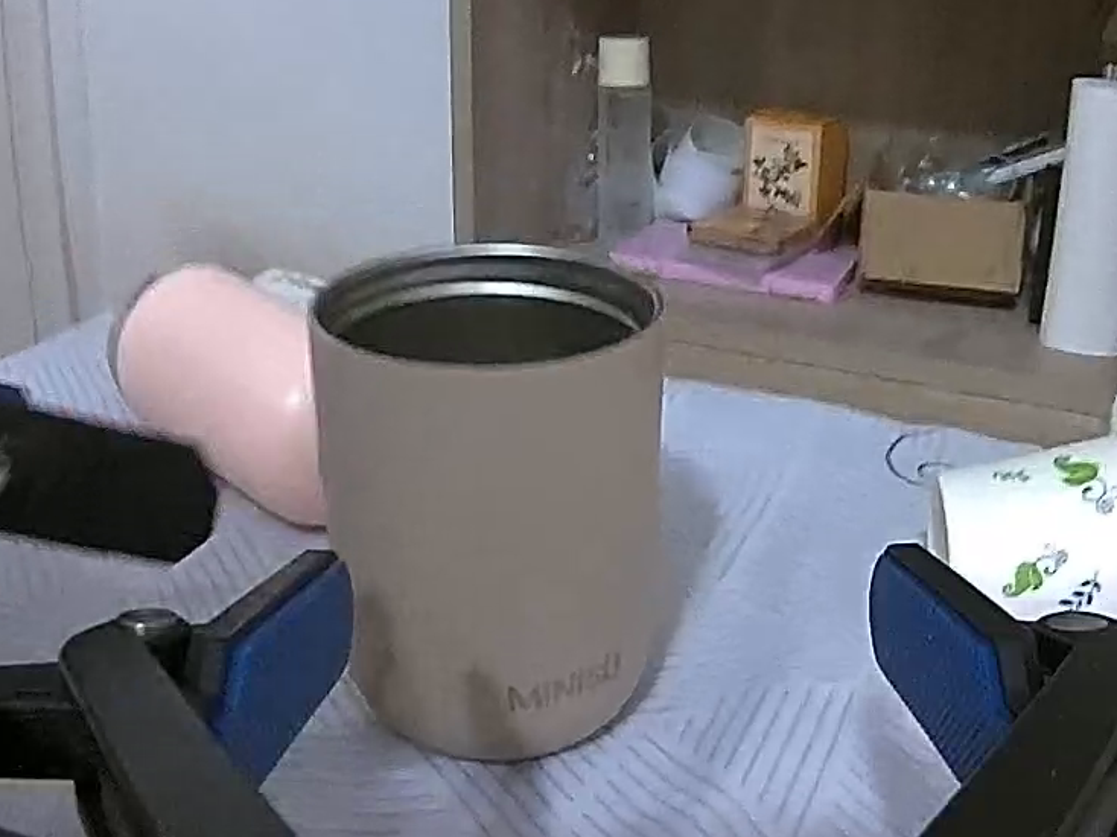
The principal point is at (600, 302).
1. Please provide the camera-relative position of the taupe steel cup as an (x, y, z) triple in cm, using the convention x right, y down, z forward.
-2.1, 3.6, 22.1
